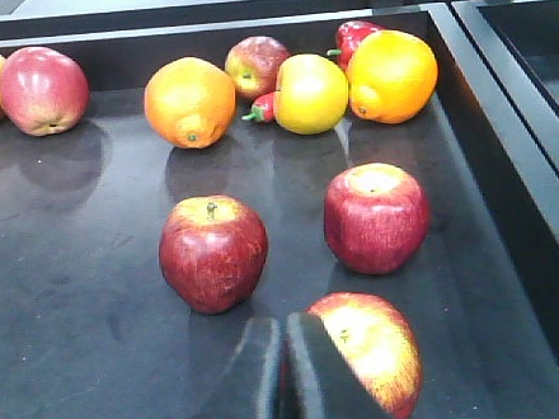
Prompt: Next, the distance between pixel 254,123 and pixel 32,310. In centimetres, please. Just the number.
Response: 32.8

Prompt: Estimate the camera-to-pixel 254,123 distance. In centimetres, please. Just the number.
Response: 71.2

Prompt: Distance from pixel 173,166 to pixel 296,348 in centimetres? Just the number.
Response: 55.8

